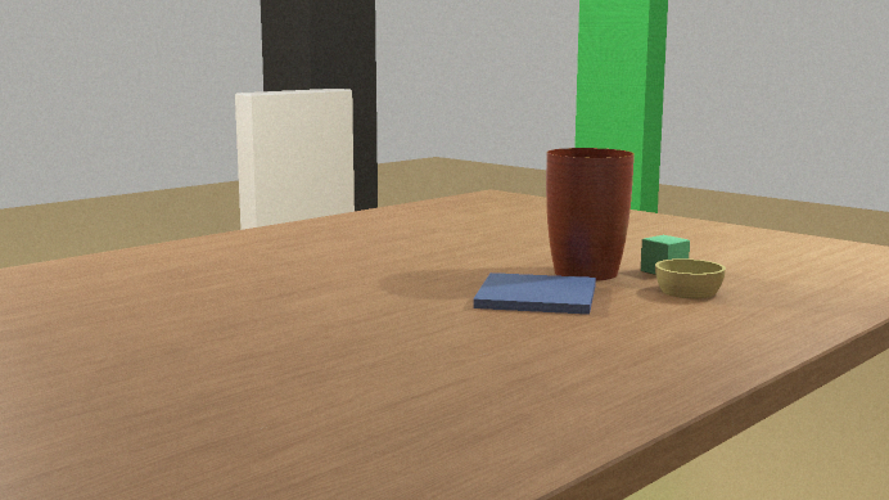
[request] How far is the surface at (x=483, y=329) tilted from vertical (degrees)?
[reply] 90
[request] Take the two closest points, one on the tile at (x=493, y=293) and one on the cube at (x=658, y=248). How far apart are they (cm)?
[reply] 8.5
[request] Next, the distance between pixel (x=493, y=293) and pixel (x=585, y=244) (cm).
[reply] 12.7
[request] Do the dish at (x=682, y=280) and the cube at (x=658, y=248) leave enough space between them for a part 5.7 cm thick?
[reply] No
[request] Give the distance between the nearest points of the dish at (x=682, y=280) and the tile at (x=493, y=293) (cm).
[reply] 5.8
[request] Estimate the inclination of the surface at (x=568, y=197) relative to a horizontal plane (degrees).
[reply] 88
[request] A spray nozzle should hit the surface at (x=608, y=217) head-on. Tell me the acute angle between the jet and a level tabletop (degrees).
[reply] 4
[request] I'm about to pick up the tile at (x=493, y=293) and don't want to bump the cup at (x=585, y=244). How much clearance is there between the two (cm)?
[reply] 1.8
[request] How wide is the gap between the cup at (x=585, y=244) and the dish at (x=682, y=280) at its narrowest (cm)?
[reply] 4.6
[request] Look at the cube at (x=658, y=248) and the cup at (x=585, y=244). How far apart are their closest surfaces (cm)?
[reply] 2.0
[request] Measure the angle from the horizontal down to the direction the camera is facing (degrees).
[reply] 12
